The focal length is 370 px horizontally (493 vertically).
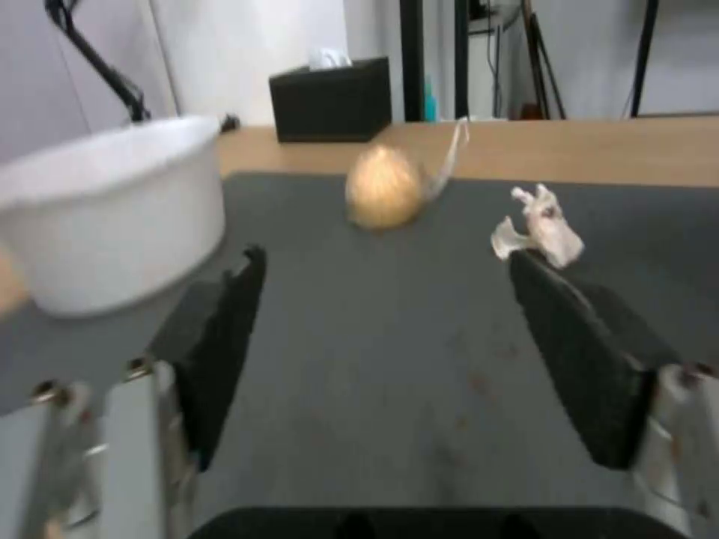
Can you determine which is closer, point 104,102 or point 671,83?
point 104,102

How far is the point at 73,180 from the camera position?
43.1cm

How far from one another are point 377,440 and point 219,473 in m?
0.089

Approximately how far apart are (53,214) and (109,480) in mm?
297

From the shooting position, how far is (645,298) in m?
0.255

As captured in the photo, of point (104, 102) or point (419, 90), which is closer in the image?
point (419, 90)

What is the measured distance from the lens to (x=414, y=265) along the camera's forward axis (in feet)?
1.078

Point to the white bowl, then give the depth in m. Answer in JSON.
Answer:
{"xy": [112, 217], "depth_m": 0.295}

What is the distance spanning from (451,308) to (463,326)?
1.9 cm

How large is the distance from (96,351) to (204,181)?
0.479 ft

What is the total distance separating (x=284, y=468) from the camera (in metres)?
0.199

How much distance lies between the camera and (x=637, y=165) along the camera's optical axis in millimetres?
423

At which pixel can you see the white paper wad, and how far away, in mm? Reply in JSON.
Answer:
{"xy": [540, 224], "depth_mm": 298}

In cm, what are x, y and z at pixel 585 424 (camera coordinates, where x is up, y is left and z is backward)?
(-3.2, -6.0, -9.5)

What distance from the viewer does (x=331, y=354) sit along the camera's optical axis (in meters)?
0.258

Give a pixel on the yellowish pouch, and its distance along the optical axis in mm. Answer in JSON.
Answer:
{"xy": [383, 187], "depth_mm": 369}

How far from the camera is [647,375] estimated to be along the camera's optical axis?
7.9cm

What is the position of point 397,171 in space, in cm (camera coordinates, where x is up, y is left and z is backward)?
(7.3, -3.8, -37.3)

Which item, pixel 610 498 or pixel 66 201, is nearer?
pixel 610 498

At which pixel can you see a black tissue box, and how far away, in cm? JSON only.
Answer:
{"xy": [329, 97], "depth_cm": 65.1}

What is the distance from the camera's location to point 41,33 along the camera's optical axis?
964mm
